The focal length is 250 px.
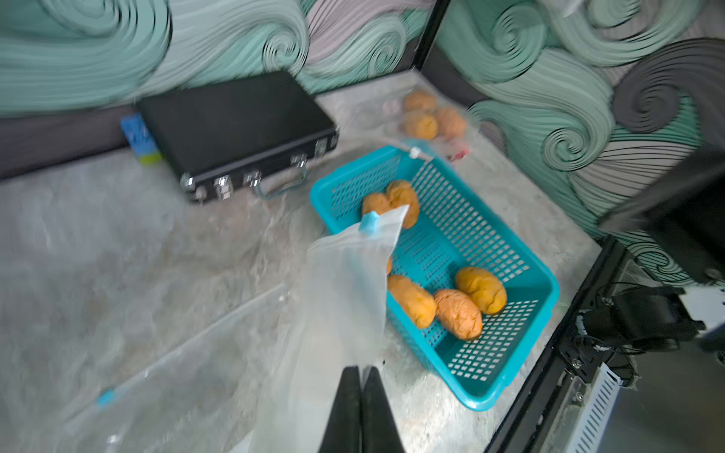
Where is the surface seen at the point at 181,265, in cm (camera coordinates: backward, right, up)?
(-38.8, -27.0, -4.9)

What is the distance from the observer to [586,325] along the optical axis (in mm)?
478

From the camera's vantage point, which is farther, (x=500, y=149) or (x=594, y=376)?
(x=500, y=149)

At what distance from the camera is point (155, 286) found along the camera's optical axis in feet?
1.204

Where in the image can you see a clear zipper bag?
[344, 282]

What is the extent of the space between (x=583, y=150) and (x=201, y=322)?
2.913 ft

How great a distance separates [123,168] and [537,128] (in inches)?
36.77

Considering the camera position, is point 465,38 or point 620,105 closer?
point 620,105

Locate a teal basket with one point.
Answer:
(549,275)

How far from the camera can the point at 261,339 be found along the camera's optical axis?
1.204ft

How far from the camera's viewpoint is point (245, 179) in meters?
0.447

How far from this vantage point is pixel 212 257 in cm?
40.3

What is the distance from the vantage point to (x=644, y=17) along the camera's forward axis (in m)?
0.476

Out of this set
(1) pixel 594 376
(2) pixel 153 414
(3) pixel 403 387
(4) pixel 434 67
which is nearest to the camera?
(2) pixel 153 414

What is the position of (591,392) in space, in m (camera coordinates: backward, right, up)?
(-0.444, 0.410, -0.263)

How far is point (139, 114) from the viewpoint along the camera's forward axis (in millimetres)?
444

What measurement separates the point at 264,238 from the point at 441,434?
0.390 m

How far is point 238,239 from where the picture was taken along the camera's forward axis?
1.399 feet

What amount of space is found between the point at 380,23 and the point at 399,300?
0.649m
